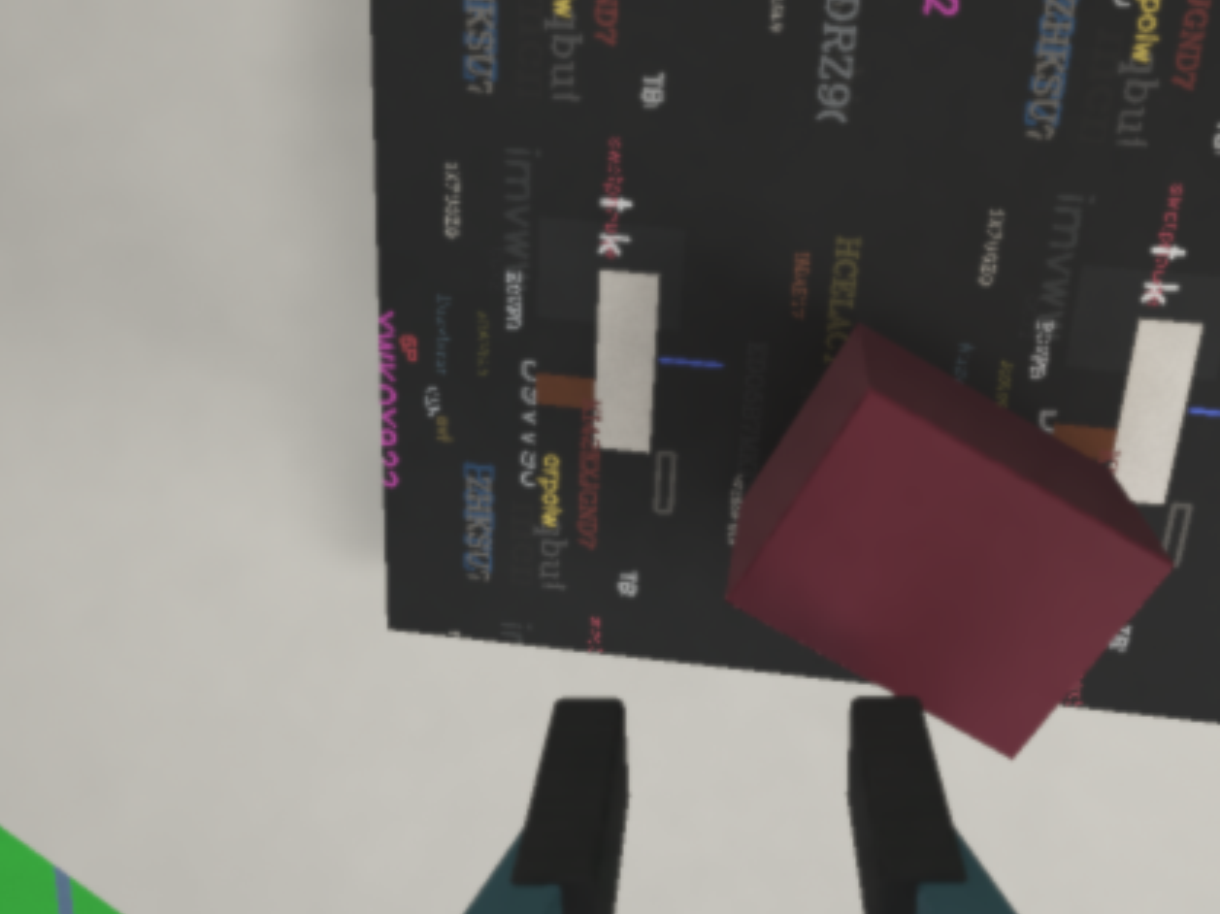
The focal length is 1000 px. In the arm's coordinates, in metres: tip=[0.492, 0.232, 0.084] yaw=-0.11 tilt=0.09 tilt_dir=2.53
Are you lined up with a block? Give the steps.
Block: pixel (941, 545)
Spot straight below the gripper: (753, 593)
Error right in the picture ≈ 0.026 m
Error up in the picture ≈ 0.026 m
Picture right, in the arm's axes = (cos(yaw), sin(yaw)) = (cos(-0.11), sin(-0.11)) = (0.994, -0.110)
Picture up, in the arm's axes = (-sin(yaw), cos(yaw)) = (0.110, 0.994)
Move = error right × picture right + error up × picture up = 0.026 × (0.994, -0.110) + 0.026 × (0.110, 0.994) = (0.029, 0.023) m
New position = tip + move = (0.492, 0.232) + (0.029, 0.023) = (0.521, 0.255) m
Length of the move = √(0.029² + 0.023²) = 0.037 m
Lined up (within 0.02 m)? 0.037 ≥ 0.02, so no
